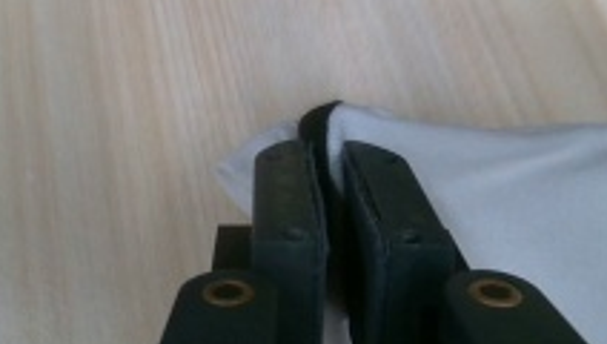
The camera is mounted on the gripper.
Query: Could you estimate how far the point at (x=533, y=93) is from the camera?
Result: ~16.5 cm
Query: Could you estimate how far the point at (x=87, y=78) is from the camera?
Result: ~15.1 cm
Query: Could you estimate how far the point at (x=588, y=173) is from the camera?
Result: ~13.6 cm
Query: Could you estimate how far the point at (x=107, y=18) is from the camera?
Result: ~15.7 cm
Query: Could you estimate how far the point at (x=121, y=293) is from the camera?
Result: ~13.4 cm
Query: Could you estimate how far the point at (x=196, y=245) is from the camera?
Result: ~14.0 cm
